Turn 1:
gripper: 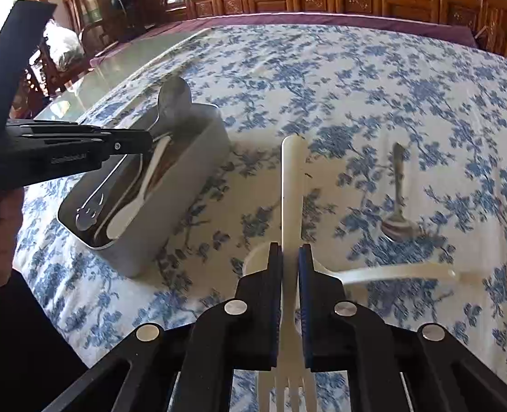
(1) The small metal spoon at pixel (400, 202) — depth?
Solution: 244 millimetres
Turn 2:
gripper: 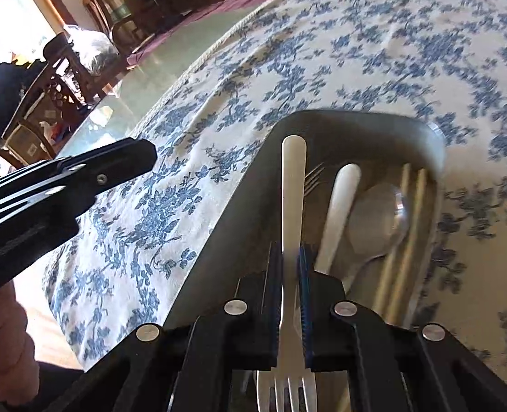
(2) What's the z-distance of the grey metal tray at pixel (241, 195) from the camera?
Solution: 187 millimetres
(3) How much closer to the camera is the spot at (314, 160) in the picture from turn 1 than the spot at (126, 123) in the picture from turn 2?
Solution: 183 millimetres
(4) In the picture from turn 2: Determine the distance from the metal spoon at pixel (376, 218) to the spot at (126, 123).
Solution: 480 millimetres
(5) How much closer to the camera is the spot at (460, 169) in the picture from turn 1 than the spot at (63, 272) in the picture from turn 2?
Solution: 77 millimetres
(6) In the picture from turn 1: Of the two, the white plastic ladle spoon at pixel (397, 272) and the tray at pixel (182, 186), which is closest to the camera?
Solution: The white plastic ladle spoon
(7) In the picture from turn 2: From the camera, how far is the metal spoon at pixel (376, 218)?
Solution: 171 millimetres
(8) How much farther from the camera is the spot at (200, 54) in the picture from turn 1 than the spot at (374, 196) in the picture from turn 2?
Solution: 421 millimetres
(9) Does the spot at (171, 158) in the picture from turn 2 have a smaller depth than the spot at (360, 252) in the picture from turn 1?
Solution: No
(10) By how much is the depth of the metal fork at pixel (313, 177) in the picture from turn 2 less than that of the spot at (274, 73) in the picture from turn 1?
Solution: 231 millimetres
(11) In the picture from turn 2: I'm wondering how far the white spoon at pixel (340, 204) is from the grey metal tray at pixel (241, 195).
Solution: 64 millimetres
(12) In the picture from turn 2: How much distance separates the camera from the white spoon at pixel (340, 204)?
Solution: 165 millimetres
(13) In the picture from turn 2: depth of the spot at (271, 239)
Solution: 218 millimetres
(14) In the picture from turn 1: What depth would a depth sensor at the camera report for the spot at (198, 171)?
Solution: 294 millimetres
